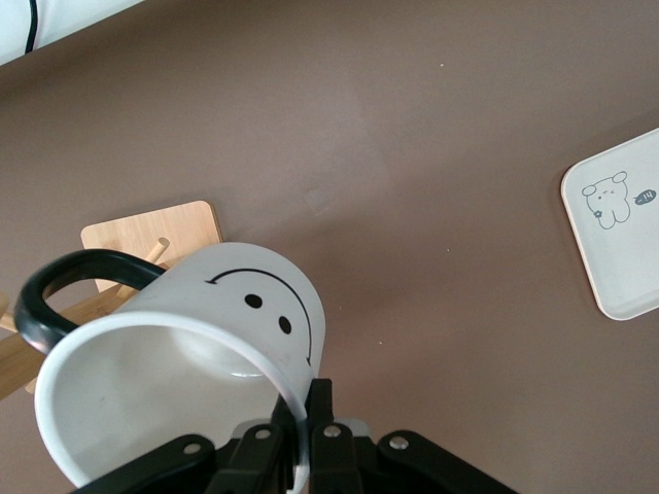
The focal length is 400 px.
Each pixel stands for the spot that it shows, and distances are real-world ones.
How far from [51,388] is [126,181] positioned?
1.264 ft

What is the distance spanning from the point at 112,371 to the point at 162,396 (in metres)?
0.027

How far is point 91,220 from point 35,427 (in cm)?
28.8

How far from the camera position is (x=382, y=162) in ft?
1.582

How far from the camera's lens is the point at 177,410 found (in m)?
0.189

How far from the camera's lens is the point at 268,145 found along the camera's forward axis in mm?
474

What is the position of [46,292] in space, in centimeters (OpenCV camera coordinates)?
(-10.7, 1.5, 14.8)

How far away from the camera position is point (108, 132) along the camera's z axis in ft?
1.525

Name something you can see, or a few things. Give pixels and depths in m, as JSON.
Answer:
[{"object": "cup", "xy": [185, 360], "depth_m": 0.214}]

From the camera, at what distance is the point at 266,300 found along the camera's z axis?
157 millimetres

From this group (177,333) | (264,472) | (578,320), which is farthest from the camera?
(578,320)

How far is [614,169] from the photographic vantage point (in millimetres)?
491

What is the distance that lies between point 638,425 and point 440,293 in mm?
346

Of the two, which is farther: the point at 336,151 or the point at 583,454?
the point at 583,454

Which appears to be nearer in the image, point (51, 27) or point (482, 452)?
point (51, 27)

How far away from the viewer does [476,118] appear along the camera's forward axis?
0.478m

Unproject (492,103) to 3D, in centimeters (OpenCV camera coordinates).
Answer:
(19.2, -17.8, 47.6)

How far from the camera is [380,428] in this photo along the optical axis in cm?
53.7
